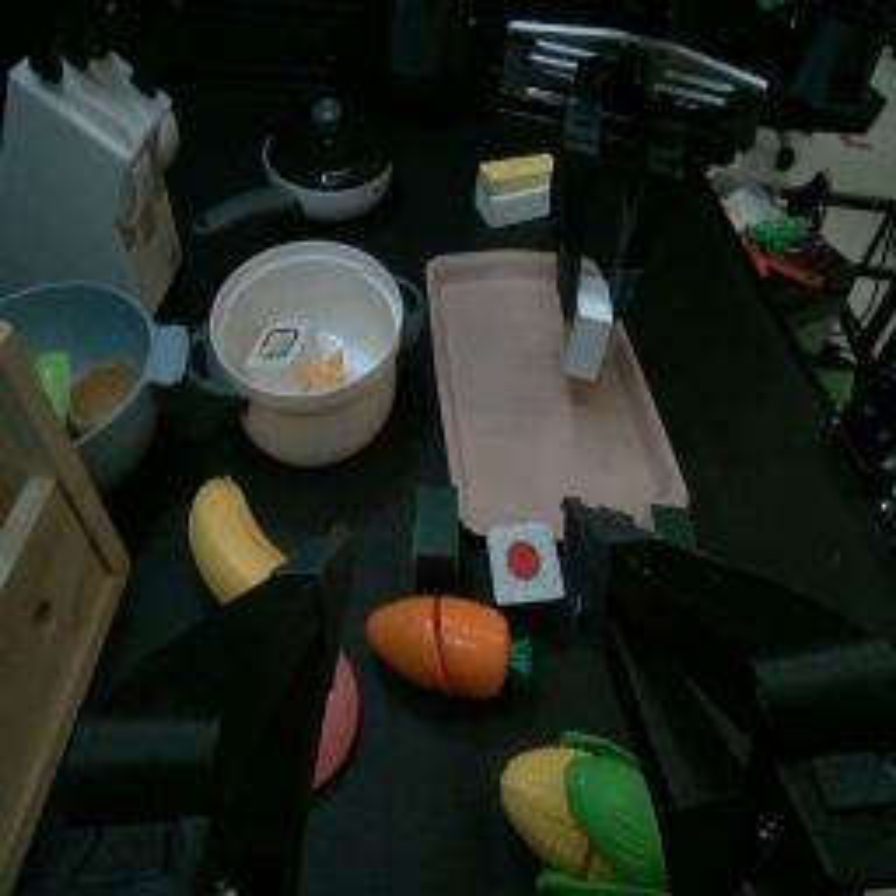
[request] Could a hand that only just wraps around the orange vegetable at <446, 645> manage to wrap around the pot at <348, 295>?
[reply] No
[request] To reach the banana at <232, 554> starting at the orange vegetable at <446, 645>, which would be the wrong way to move in the image, left or right?
[reply] Right
[request] If a cover slid in from the right edge of the image, would the orange vegetable at <446, 645> be hidden before or after the banana at <232, 554>?
[reply] Before
[request] Answer false or true: the pot at <348, 295> would be the shorter one if set beside the orange vegetable at <446, 645>.
[reply] False
